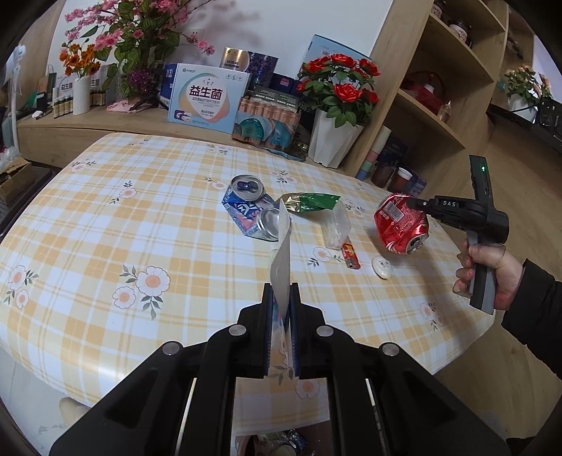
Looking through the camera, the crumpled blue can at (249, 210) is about 33 centimetres away.
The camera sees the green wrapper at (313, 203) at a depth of 36 centimetres.
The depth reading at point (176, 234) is 26 centimetres.
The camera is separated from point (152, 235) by 25 centimetres.
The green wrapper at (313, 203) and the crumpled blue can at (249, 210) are 11 centimetres apart.
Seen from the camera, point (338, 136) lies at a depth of 64 centimetres.
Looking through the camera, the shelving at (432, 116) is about 53 centimetres away.
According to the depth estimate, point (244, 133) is 64 centimetres from the camera.
